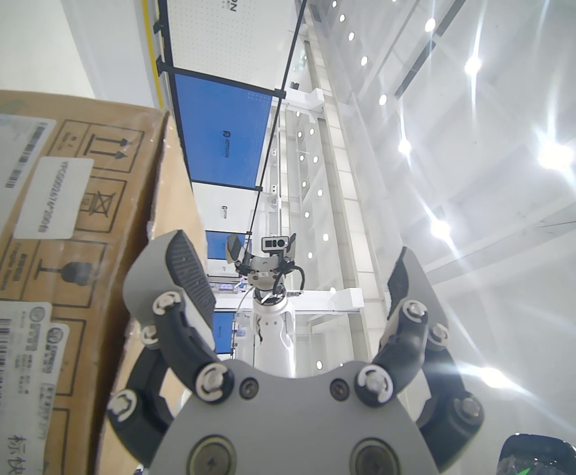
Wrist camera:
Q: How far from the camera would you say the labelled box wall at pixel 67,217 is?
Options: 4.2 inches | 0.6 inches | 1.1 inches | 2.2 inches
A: 4.2 inches
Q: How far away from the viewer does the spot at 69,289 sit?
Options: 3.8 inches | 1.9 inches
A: 3.8 inches
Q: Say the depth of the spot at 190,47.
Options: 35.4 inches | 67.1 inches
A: 67.1 inches
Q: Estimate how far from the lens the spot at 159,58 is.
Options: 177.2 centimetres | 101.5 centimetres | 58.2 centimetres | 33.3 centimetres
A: 177.2 centimetres
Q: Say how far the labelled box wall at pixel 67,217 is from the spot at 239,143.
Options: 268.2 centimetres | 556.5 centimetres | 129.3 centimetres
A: 268.2 centimetres
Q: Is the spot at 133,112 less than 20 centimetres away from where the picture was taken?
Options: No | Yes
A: Yes
